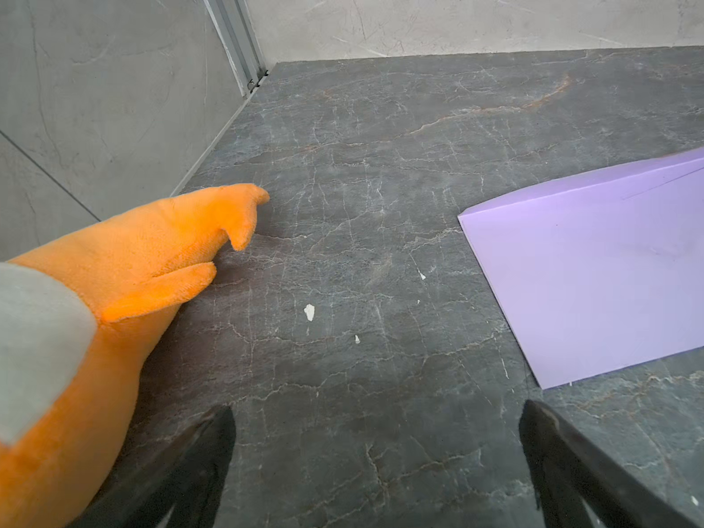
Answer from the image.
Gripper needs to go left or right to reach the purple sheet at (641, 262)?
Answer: right
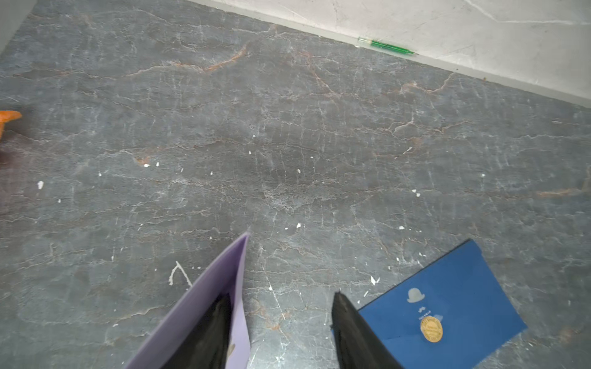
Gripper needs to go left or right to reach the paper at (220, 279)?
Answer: left
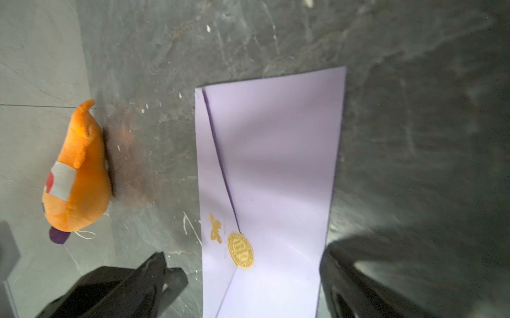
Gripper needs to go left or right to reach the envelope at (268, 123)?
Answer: right
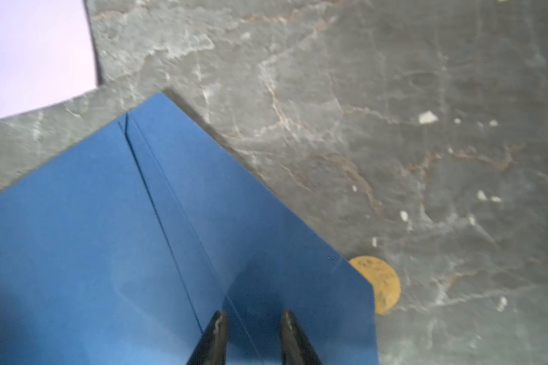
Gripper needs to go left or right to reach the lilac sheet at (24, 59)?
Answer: left
